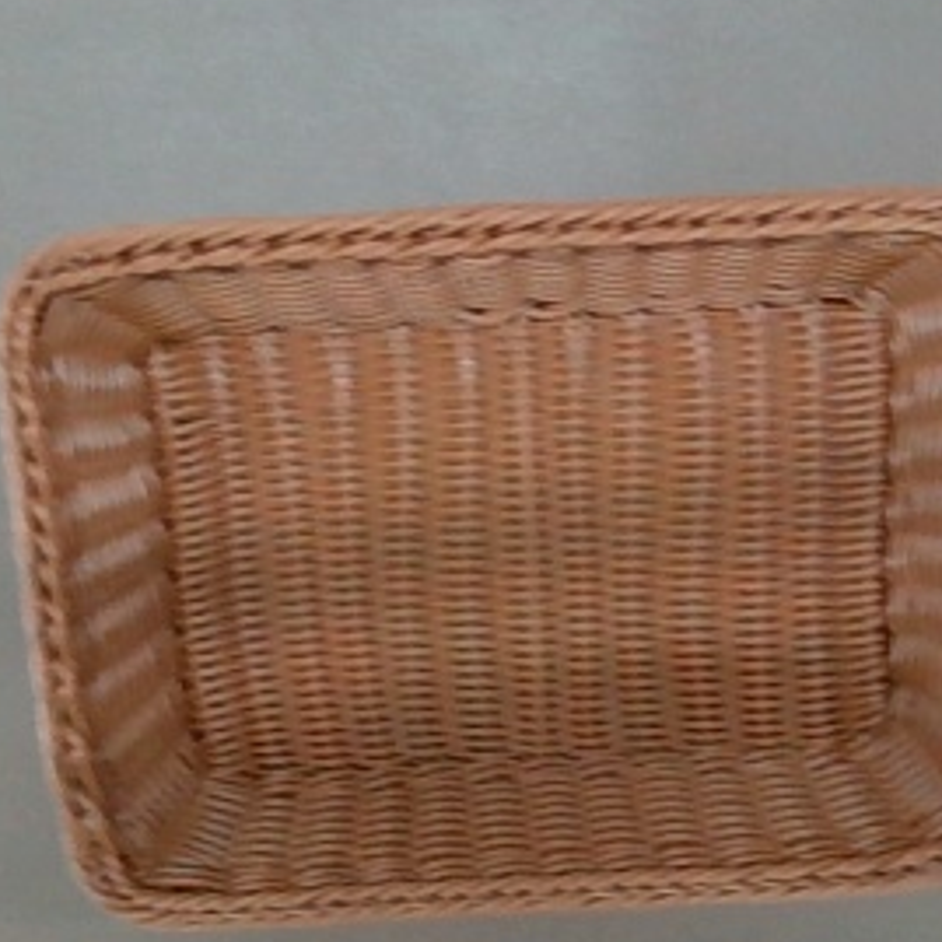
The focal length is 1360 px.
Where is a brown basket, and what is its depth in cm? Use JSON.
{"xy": [502, 558], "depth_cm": 51.4}
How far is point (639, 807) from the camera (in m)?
0.505
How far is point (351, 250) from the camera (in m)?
0.431
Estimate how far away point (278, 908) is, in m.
0.479
